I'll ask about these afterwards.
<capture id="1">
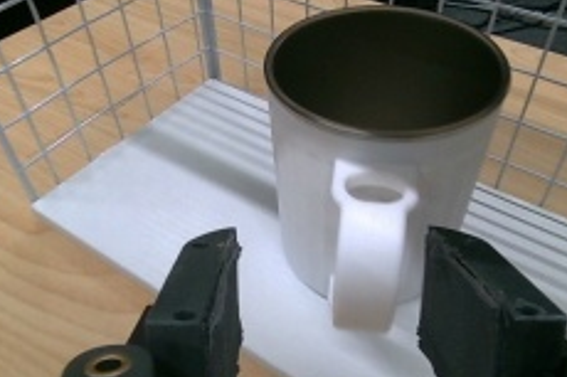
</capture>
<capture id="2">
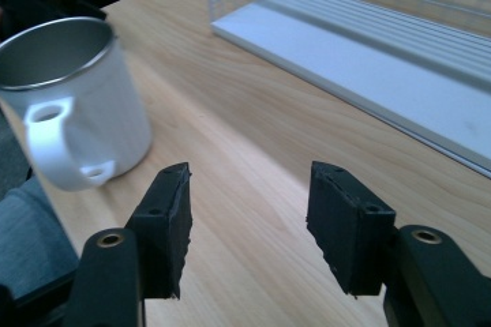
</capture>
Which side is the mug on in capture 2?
Left
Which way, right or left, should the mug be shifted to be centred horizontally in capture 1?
Left
